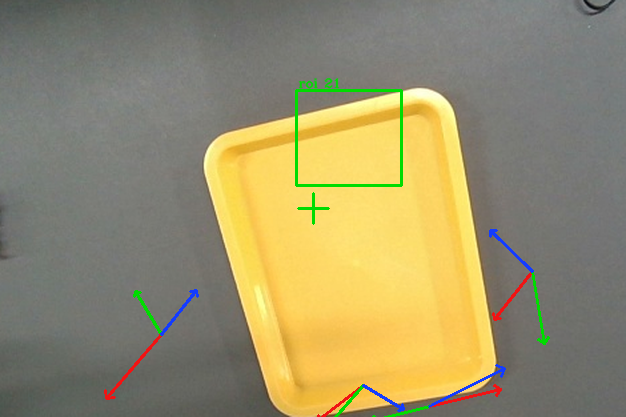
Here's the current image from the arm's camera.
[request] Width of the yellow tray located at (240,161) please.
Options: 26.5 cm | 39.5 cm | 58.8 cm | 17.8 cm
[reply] 26.5 cm
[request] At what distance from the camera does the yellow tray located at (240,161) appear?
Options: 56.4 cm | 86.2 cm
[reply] 56.4 cm
